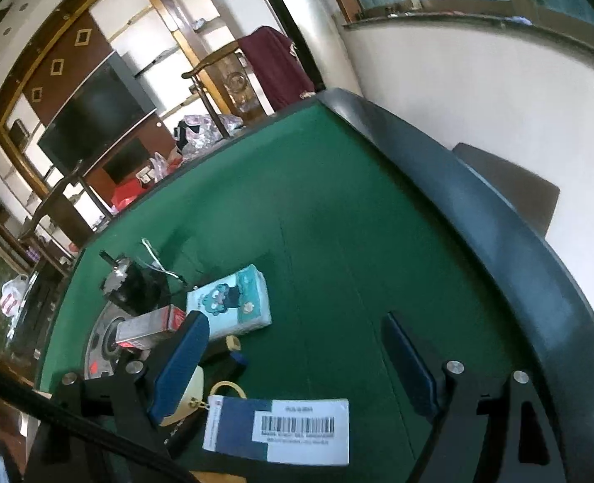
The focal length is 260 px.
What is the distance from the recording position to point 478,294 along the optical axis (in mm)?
137

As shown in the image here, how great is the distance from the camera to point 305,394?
5.70 inches

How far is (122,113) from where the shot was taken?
1.500 meters

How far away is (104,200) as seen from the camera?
199.2 centimetres

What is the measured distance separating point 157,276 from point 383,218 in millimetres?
263

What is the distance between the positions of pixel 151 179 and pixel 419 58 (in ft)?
7.258

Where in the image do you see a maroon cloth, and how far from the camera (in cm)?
[278,71], 86.5 cm

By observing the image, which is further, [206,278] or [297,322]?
[206,278]

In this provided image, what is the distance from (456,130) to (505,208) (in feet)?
3.709

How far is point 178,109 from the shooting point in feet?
5.602

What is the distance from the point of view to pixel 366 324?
0.162 metres

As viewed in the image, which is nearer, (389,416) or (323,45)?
(389,416)

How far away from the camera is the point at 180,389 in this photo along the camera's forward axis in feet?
0.239

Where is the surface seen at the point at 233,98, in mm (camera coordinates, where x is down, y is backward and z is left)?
(-648, -1004, 282)

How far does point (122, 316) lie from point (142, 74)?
2.061 meters

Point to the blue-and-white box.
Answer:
[282, 432]

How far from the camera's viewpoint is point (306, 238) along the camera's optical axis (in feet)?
0.785

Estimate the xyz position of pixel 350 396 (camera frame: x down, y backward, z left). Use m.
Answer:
(0.094, -0.134, -0.033)

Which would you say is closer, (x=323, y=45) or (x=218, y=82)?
(x=323, y=45)
